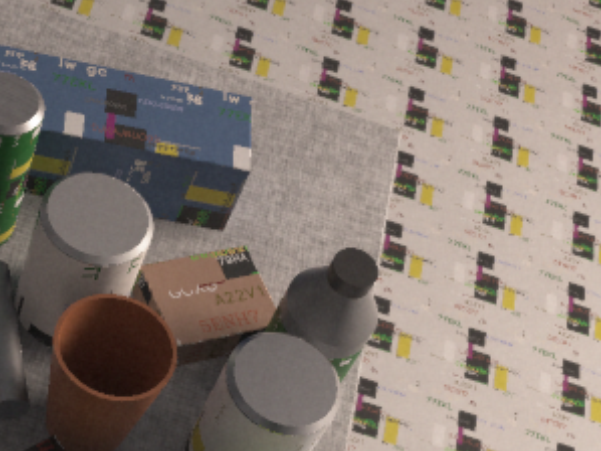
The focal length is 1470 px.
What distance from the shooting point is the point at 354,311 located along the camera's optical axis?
3.058 ft

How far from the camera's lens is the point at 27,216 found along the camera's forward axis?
104.8 cm

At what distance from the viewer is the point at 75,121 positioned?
40.12 inches

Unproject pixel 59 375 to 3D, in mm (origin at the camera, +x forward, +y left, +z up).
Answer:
(878, 146, -90)

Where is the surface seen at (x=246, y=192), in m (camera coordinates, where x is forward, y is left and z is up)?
(1.127, 0.042, 0.025)

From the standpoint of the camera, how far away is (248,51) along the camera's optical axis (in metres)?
2.579

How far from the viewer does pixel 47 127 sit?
100.8 centimetres

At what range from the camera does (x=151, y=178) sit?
3.437 feet

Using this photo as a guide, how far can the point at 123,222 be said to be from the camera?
93.1 cm

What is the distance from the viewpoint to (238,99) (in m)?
1.081

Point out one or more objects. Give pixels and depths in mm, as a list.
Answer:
- cup (109, 363): 953 mm
- can (262, 417): 875 mm
